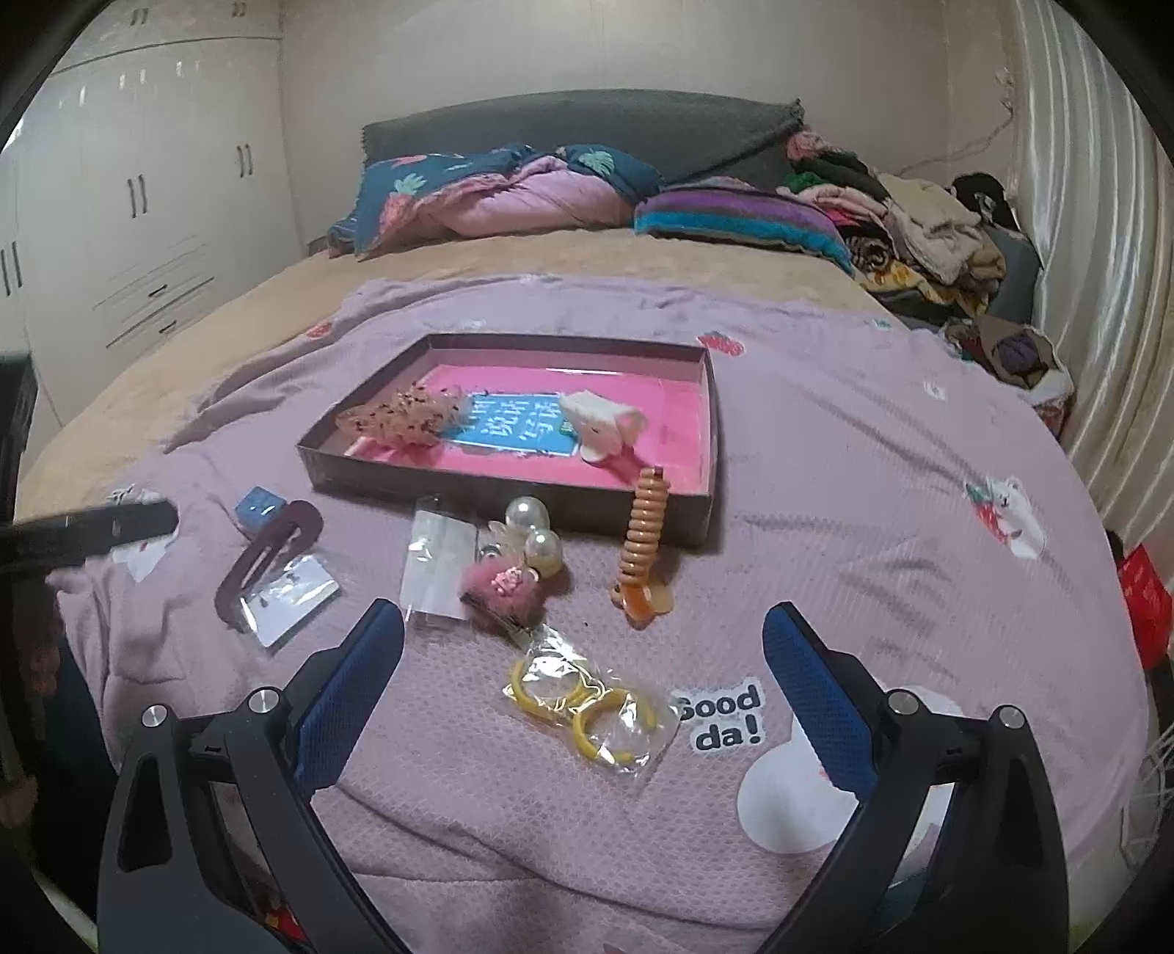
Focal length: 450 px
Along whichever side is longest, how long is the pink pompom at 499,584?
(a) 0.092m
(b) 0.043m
b
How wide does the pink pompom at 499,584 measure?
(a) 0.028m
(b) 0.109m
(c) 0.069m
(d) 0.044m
a
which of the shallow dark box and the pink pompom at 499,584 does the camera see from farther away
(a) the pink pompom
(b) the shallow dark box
b
